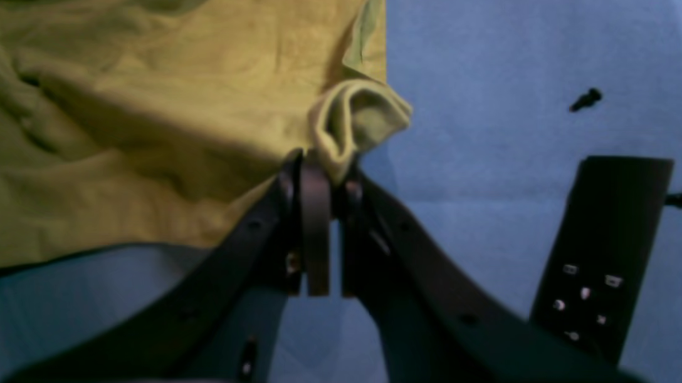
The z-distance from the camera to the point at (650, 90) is 21.8 centimetres.
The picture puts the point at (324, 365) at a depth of 21.2 centimetres.
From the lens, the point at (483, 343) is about 5.3 centimetres away.
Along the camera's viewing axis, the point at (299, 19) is 23.2 centimetres out.
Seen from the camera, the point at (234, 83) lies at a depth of 22.4 centimetres.
